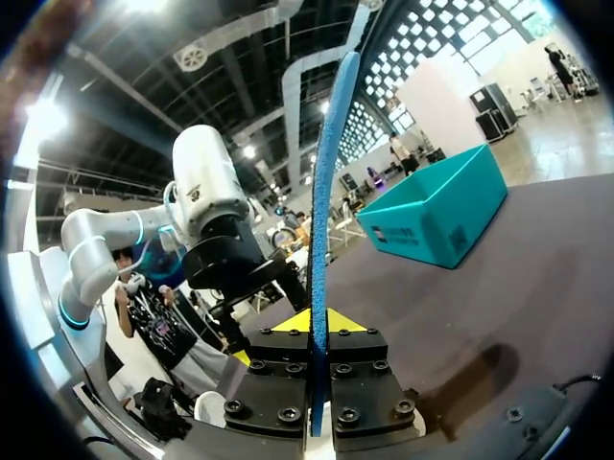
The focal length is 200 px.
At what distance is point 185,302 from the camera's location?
2433mm

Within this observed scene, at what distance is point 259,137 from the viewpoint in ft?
21.287

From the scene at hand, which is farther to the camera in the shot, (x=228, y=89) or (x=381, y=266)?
(x=228, y=89)

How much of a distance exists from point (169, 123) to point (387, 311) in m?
6.417

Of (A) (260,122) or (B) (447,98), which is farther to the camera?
(A) (260,122)

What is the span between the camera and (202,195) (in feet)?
0.715

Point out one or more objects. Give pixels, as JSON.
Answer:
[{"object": "insole", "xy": [326, 192]}]

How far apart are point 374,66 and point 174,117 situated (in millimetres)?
6431

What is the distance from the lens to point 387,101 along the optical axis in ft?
18.188

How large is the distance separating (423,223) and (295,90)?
21.519ft

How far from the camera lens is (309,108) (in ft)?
20.734

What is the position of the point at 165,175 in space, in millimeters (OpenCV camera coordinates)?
(-5165, -1999, 5056)

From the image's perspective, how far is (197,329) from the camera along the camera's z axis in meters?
2.311

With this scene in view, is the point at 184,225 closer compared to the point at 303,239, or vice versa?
the point at 184,225

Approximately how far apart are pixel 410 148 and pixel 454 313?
280.69 inches

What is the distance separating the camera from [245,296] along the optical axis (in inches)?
8.96

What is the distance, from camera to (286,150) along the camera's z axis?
7326 mm

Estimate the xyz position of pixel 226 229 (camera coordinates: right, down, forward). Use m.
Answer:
(-0.115, -0.008, 0.230)
